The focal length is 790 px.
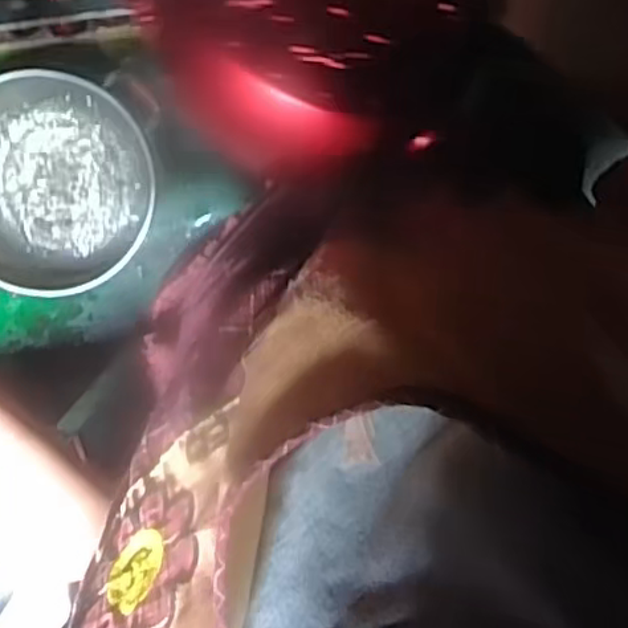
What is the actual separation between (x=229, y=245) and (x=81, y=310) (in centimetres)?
91.0

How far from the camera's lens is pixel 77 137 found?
1269mm

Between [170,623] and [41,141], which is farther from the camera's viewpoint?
[41,141]

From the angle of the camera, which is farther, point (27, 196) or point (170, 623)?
point (27, 196)

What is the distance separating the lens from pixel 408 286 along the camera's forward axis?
270 mm

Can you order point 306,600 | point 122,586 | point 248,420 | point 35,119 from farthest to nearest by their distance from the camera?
point 35,119 → point 122,586 → point 248,420 → point 306,600

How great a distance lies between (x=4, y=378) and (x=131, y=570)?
1273 millimetres

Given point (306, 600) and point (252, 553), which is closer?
point (306, 600)

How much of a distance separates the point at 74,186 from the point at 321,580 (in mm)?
1153

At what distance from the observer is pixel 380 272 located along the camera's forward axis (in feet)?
0.926

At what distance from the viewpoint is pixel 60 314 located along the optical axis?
1.410 meters

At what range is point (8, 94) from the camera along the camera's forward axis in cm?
123.9

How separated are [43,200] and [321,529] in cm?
115.4

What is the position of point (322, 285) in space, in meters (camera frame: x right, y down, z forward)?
(0.003, -0.010, 0.281)

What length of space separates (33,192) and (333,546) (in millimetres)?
1165

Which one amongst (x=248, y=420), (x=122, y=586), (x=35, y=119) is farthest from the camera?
(x=35, y=119)

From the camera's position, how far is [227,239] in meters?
0.583

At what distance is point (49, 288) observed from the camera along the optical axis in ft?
4.032

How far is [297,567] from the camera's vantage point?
0.246m

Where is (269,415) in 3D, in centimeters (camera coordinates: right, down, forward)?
(-1.4, 3.2, 25.4)

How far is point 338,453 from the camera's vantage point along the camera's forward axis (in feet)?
0.865

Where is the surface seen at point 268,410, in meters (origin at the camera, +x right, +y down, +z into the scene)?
(-0.015, 0.031, 0.257)

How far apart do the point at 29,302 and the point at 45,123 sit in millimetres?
329
